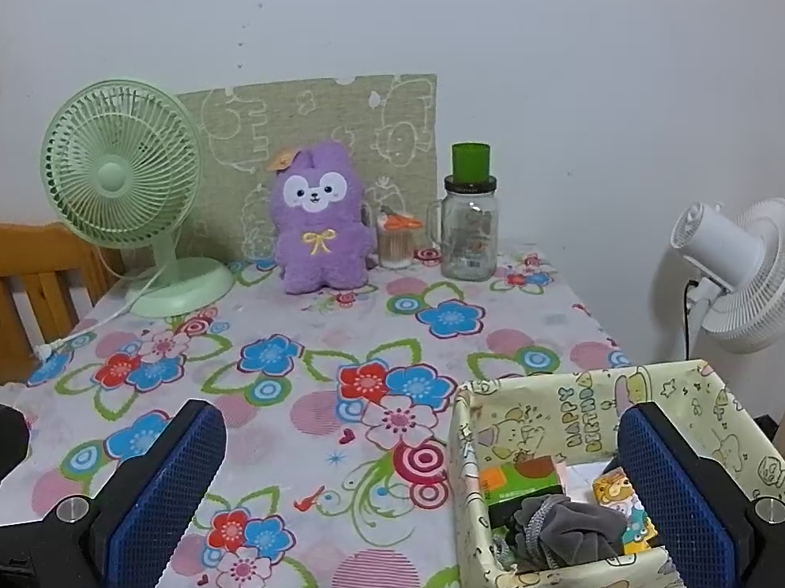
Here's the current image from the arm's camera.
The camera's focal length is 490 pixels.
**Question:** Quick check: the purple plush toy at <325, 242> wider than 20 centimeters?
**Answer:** Nope

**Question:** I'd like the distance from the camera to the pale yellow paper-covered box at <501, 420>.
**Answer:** Somewhere near 32.2 centimeters.

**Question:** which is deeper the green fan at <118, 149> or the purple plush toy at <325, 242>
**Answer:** Farther: the purple plush toy

